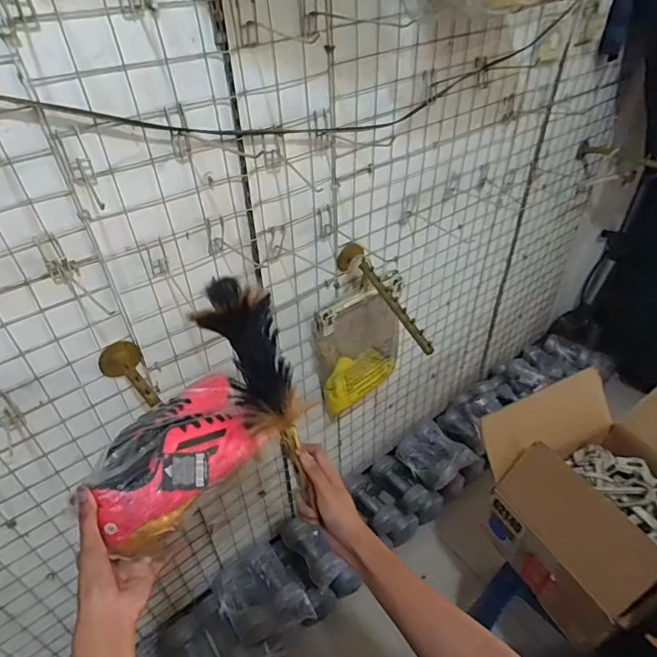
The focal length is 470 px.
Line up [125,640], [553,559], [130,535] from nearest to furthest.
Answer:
[125,640], [130,535], [553,559]

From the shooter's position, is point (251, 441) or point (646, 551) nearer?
point (251, 441)

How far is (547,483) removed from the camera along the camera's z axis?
2.793 feet

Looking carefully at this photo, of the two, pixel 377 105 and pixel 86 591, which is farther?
pixel 377 105

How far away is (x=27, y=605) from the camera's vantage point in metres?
0.934

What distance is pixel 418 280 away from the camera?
1249mm

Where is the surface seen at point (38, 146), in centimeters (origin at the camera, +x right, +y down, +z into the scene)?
(-35.4, -22.3, 57.0)

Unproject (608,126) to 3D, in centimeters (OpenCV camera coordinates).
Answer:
(90.3, -65.1, 150.6)

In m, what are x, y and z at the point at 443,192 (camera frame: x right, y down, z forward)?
(0.278, -0.330, 1.128)

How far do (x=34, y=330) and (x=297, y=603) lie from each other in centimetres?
103.4

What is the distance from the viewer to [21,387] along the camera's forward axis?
70.9 cm

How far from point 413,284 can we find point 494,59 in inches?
21.22

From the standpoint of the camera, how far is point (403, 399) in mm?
1562

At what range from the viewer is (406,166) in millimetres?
999

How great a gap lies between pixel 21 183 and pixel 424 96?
2.415 ft

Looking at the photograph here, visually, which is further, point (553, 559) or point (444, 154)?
point (444, 154)

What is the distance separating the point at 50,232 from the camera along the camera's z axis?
627 mm

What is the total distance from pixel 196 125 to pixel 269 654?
1.292 metres

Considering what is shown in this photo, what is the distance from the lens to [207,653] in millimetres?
1272

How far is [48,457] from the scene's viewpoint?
2.618 ft

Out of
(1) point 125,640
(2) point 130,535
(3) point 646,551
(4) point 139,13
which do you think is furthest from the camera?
(3) point 646,551

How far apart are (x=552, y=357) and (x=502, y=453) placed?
1087 mm

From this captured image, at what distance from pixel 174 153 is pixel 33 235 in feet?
0.722
